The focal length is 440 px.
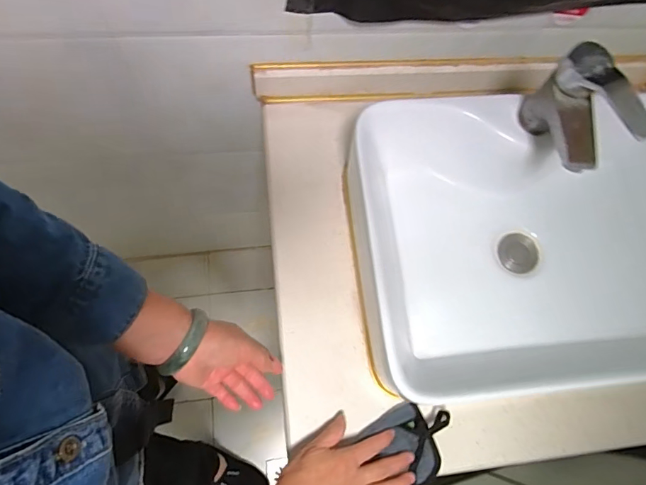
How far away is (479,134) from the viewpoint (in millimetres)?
586

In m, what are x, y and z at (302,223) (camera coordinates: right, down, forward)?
(-0.029, -0.028, 0.643)

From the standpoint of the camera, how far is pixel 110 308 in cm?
37.6

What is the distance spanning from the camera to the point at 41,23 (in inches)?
21.37

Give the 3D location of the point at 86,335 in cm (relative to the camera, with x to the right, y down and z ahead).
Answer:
(-20.1, 7.9, 37.8)

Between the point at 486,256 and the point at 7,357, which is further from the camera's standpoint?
the point at 486,256

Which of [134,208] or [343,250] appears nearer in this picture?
[343,250]

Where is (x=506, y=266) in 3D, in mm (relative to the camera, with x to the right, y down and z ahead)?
(270, 35, 641)

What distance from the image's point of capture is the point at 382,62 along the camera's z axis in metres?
0.66

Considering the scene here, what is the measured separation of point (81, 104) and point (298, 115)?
0.36m

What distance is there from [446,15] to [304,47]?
201 mm

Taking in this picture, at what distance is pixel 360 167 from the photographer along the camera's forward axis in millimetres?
620

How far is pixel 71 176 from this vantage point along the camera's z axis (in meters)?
0.91

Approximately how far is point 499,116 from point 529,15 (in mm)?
164

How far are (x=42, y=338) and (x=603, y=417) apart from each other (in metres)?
0.65

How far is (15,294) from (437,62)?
0.63m

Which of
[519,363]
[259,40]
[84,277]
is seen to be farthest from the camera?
[259,40]

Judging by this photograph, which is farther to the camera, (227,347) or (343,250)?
(343,250)

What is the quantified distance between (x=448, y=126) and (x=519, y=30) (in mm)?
213

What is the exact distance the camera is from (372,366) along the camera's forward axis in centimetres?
58.0

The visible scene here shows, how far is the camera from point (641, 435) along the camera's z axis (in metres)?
0.58

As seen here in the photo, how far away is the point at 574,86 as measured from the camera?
0.48 meters

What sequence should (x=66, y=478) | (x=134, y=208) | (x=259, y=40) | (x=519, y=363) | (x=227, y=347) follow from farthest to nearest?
(x=134, y=208) > (x=259, y=40) > (x=519, y=363) > (x=227, y=347) > (x=66, y=478)
